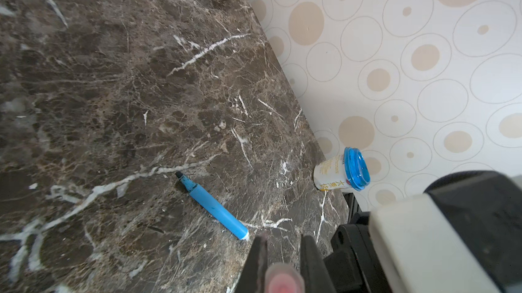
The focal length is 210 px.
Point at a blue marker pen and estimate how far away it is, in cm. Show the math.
Position in the image: (199, 194)
Edge pixels: (175, 172), (247, 237)
Apparent size = √((247 − 175)² + (237 − 172)²) = 97 px
Physical size ≈ 12.1 cm
Distance = focal length × physical size ÷ apparent size = 210 × 12.1 ÷ 97 = 26.2 cm
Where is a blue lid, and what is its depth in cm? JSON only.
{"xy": [357, 172], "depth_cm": 45.2}
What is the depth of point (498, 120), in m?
0.488
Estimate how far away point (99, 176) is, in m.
0.185
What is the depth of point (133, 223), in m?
0.194
